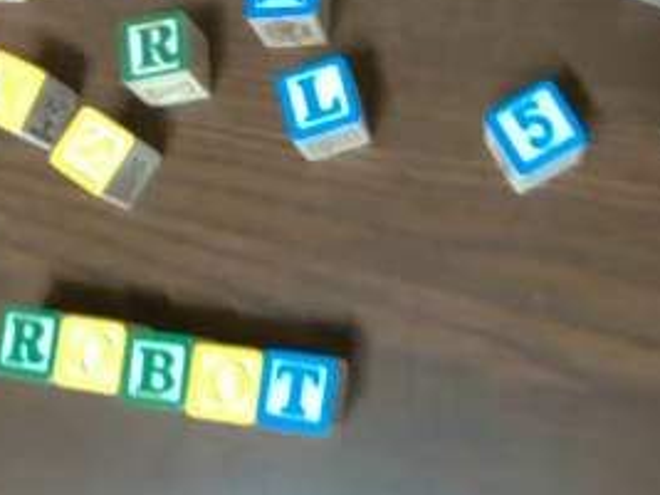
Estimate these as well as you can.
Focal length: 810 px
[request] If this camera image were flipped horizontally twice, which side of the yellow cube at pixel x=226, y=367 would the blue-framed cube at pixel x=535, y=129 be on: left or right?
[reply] right
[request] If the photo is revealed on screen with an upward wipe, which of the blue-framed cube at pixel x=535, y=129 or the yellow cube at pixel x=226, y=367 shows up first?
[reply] the yellow cube
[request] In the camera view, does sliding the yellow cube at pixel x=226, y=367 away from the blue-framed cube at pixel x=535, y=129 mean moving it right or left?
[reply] left
